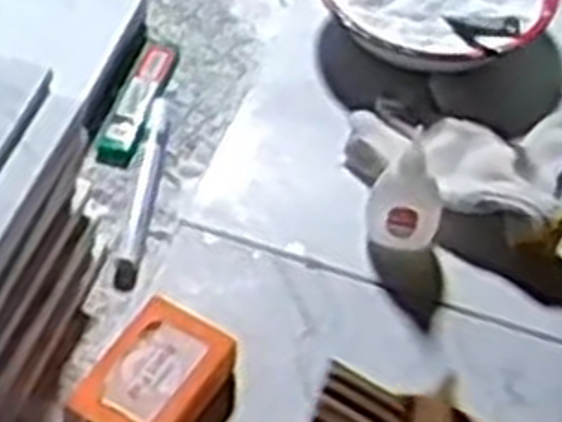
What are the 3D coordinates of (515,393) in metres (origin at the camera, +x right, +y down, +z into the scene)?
(0.136, 0.106, 0.813)

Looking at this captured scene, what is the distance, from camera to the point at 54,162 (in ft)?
2.40

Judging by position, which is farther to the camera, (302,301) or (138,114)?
(138,114)

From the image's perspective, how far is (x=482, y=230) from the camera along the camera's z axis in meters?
0.87

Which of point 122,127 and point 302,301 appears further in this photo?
point 122,127

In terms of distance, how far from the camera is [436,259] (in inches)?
34.71

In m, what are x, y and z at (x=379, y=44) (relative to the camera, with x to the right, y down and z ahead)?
(0.066, -0.112, 0.939)

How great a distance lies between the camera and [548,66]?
0.97 metres

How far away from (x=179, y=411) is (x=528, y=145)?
31.7cm

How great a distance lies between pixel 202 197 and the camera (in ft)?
2.97

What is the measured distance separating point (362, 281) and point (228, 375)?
0.11 metres

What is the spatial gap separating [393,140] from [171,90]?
16.2 cm

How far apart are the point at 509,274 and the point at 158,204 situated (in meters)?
0.23

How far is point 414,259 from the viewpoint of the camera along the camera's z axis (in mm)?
879

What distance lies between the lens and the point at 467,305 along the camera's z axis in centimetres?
85.4

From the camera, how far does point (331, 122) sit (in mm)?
942

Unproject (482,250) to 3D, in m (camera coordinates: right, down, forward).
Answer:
(0.126, 0.025, 0.876)

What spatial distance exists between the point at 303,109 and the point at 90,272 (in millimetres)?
199

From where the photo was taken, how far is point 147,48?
3.214ft

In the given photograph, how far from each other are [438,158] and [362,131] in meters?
0.05
